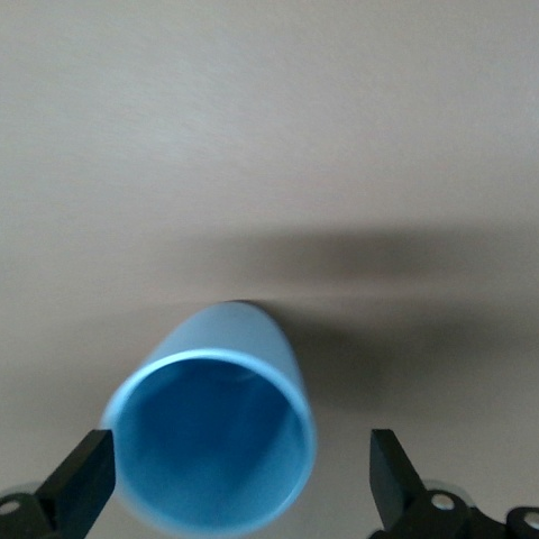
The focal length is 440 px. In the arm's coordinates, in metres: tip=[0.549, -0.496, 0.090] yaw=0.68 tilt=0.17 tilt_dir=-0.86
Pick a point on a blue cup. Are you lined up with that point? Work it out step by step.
Blue cup: at (211, 423)
Where the gripper would land: (252, 341)
Offset right in the picture ≈ -0.020 m
Offset up in the picture ≈ -0.030 m
Picture right, in the arm's axes = (cos(yaw), sin(yaw)) = (cos(0.68), sin(0.68)) = (0.778, 0.629)
Picture up, in the arm's axes = (-sin(yaw), cos(yaw)) = (-0.629, 0.778)
Move = offset right × picture right + offset up × picture up = -0.020 × (0.778, 0.629) + (-0.030) × (-0.629, 0.778) = (0.003, -0.036) m
Goal = tip + move = (0.549, -0.496) + (0.003, -0.036) = (0.552, -0.532) m
Length of the move = √(0.003² + (-0.036)²) = 0.036 m
Lined up (within 0.02 m)? 0.036 ≥ 0.02, so no
